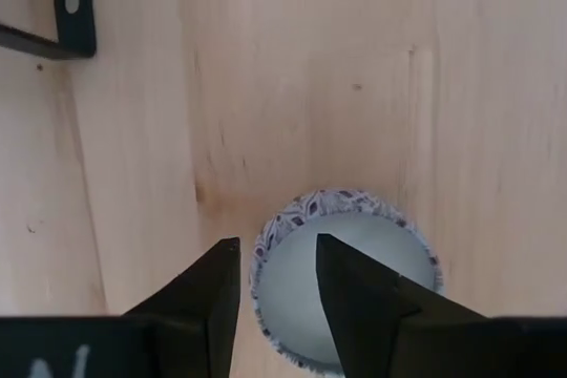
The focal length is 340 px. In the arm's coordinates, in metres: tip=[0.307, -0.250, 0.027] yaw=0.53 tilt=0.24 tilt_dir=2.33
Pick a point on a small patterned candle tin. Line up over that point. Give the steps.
Small patterned candle tin: pixel (291, 281)
Going straight down, the gripper lands at: (280, 251)
Offset right in the image ≈ 0.004 m
Offset up in the image ≈ -0.011 m
Image right, in the arm's axes = (cos(yaw), sin(yaw)) = (cos(0.53), sin(0.53)) = (0.863, 0.506)
Image up, in the arm's axes = (-sin(yaw), cos(yaw)) = (-0.506, 0.863)
Move = offset right × image right + offset up × image up = 0.004 × (0.863, 0.506) + (-0.011) × (-0.506, 0.863) = (0.009, -0.007) m
New position = tip + move = (0.307, -0.250) + (0.009, -0.007) = (0.316, -0.257) m
Length of the move = √(0.009² + (-0.007)²) = 0.011 m
Already lined up (within 0.02 m)? 0.011 < 0.02, so yes
